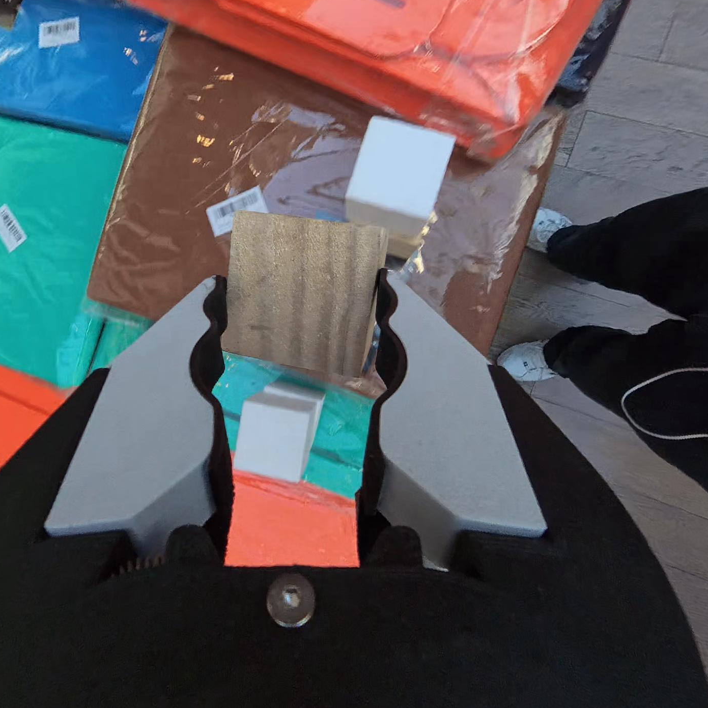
Depth check: which is nearer the camera, the spot at (685, 510) or the spot at (356, 23)? Reply in plain English.
Answer: The spot at (356, 23) is nearer.
How far into the scene is the spot at (125, 540), counting from the camera? Reply in plain English.
Answer: I'd estimate 61 mm.
Find the depth of the spot at (363, 406). Reply in plain English.
Answer: The depth is 391 mm.
For the spot at (209, 364) and the spot at (413, 137), whose distance to the camera is larger? Reply in plain English.
Answer: Looks like the spot at (413, 137).
What depth would a depth sensor at the camera report for the spot at (263, 397)? Reply in plain English.
Answer: Somewhere near 315 mm.
